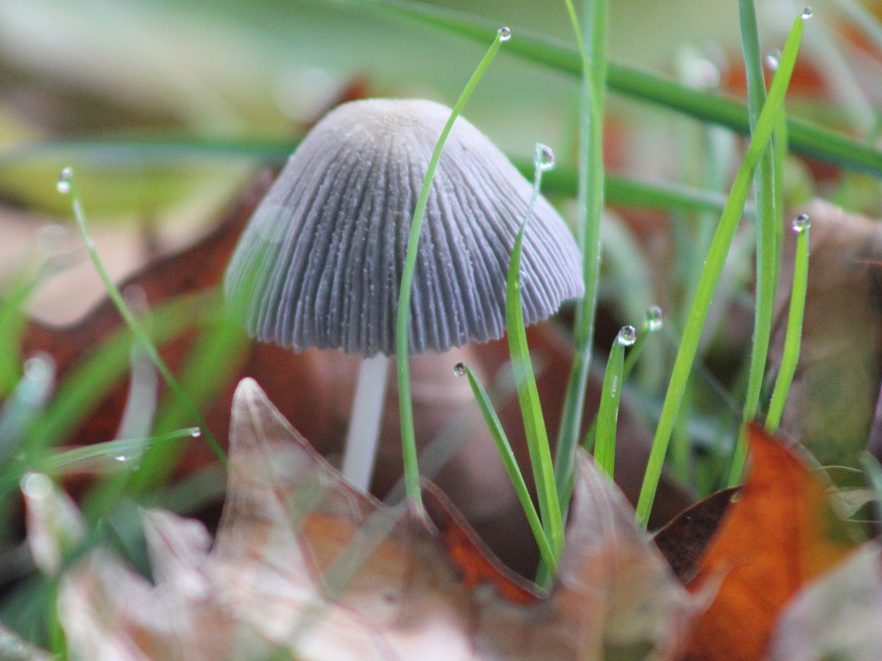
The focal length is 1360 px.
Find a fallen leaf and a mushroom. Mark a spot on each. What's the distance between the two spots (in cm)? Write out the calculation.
Fallen leaf: at (365, 574), depth ≈ 8.5 cm
Mushroom: at (366, 234), depth ≈ 9.8 cm
Gap in the image plane ≈ 2.2 cm
Depth gap = 9.8 - 8.5 = 1.3 cm
Distance = √(gap in the image plane² + depth gap²) = √(2.2² + 1.3²) = 2.6 cm
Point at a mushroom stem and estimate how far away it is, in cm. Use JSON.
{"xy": [365, 421], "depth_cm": 10.7}
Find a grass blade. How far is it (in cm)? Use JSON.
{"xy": [717, 266], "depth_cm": 9.2}
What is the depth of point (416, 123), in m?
0.100
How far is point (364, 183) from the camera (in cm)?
9.9
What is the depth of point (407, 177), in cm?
9.8
